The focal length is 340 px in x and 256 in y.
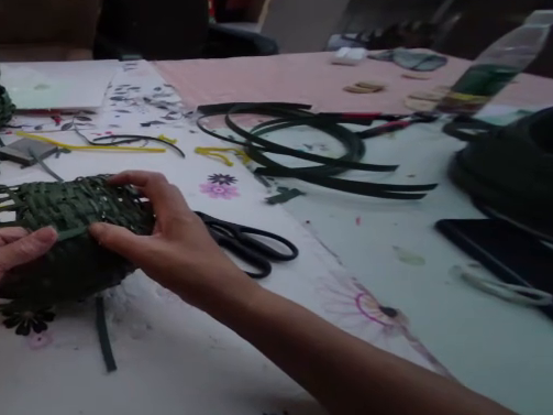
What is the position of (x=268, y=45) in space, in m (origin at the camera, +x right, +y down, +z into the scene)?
(-0.009, -0.932, 1.699)

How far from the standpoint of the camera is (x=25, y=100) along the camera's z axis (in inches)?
24.15

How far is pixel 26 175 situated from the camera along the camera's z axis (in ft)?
1.429

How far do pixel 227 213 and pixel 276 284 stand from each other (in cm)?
12.7

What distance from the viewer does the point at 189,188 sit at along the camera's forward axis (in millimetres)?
520

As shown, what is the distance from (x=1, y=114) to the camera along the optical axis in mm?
494

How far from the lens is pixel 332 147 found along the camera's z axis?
2.436 feet

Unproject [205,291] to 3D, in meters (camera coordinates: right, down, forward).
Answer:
(-0.039, 0.072, 0.240)

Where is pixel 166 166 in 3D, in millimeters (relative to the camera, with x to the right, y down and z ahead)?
(-146, -85, 556)

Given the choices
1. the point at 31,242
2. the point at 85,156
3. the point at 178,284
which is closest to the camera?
the point at 31,242

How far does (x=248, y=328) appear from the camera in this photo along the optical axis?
25.6 centimetres

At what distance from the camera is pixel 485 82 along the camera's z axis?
0.909 metres

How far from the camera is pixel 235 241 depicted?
43.9 cm

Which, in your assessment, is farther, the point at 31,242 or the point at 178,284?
the point at 178,284

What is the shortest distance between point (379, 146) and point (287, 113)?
0.612 ft

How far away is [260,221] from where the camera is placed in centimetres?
49.6

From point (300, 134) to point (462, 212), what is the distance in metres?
0.274

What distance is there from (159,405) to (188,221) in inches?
7.30

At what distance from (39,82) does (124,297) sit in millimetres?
784

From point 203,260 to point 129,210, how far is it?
0.081 meters

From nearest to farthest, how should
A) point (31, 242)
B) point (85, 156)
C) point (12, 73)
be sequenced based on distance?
point (31, 242) < point (85, 156) < point (12, 73)

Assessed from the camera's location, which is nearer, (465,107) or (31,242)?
(31,242)

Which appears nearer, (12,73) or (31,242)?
(31,242)
